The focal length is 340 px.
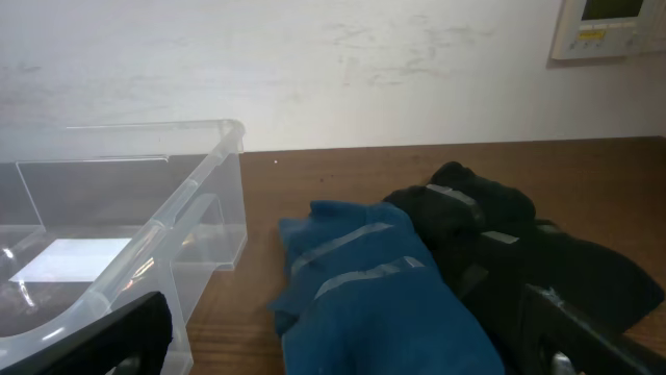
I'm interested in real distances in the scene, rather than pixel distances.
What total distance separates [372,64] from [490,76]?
0.198 meters

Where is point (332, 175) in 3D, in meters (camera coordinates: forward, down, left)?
(0.536, -0.017, -0.004)

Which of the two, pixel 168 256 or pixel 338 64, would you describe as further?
pixel 338 64

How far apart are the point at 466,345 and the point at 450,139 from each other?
483mm

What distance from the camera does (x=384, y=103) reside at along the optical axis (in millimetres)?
585

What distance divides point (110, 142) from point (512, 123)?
61.2 centimetres

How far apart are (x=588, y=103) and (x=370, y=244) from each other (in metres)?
0.544

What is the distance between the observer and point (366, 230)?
0.288 meters

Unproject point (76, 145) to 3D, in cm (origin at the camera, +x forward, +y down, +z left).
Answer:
(37.4, -4.6, 28.4)

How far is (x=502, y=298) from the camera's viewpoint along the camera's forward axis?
24.3cm

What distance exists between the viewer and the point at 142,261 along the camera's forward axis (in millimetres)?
177

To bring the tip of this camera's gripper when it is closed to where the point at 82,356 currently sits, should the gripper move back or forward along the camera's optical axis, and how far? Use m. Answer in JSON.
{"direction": "back", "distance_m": 0.033}

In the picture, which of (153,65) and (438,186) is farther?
(153,65)

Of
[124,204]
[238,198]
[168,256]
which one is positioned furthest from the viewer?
[124,204]

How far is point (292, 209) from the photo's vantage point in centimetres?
45.7

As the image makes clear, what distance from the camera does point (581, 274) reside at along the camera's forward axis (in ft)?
0.890

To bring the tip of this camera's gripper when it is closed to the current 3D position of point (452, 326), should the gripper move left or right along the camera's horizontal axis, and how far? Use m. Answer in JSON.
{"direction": "right", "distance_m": 0.070}

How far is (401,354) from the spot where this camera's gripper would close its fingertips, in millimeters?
112

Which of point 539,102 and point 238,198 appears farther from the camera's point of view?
point 539,102

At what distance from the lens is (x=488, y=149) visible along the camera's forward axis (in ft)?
1.935

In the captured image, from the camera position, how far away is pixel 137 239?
0.189m

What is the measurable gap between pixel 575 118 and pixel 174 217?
2.174 ft

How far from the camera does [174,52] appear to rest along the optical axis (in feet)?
1.822

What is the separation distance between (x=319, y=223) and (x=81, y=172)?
29.3 cm

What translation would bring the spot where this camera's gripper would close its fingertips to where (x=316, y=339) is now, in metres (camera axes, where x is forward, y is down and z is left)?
(0.100, 0.054, 0.007)

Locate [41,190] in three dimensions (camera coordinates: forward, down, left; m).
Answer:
(0.405, 0.005, 0.350)

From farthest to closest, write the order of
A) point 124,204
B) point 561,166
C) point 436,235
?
point 561,166
point 124,204
point 436,235
